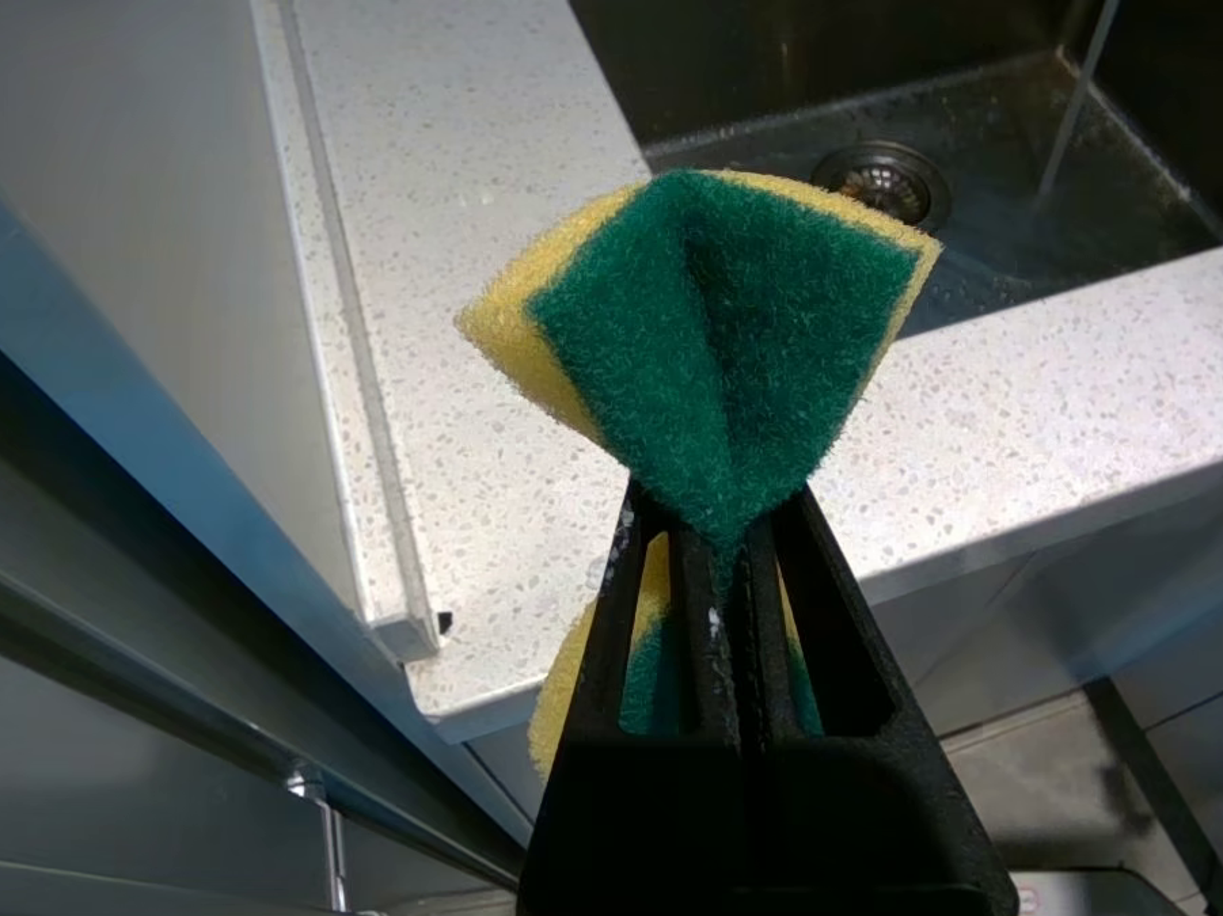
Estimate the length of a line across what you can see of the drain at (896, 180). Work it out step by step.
Real size ≈ 11.0 cm
Opposite edges: (831, 153), (949, 202)
Apparent size = sqrt((949 - 831)^2 + (202 - 153)^2) = 128 px
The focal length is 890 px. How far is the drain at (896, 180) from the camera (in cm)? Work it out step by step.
Distance from the camera = focal length * real size / apparent size = 890 * 11.0 / 128 = 76.5 cm
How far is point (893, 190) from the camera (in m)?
0.75
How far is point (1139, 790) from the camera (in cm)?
107.0
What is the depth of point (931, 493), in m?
0.36
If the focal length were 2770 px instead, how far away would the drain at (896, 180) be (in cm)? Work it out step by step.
Distance from the camera = focal length * real size / apparent size = 2770 * 11.0 / 128 = 238.0 cm
